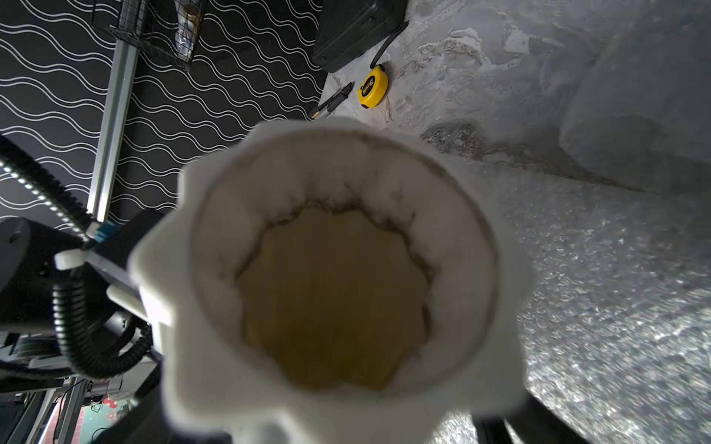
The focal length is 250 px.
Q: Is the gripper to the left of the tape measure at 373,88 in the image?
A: Yes
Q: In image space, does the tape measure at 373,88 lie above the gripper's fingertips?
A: Yes
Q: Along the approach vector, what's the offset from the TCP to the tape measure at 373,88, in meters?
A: 0.412
